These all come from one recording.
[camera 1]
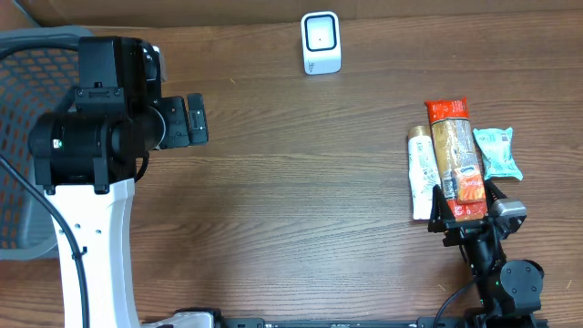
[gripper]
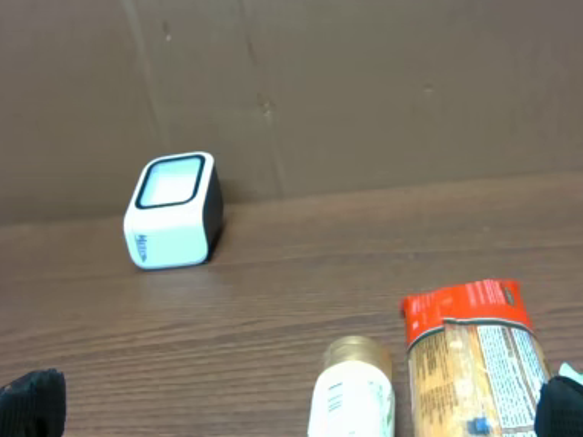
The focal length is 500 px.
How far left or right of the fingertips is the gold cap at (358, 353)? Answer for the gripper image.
Maybe 0.033 meters to the right.
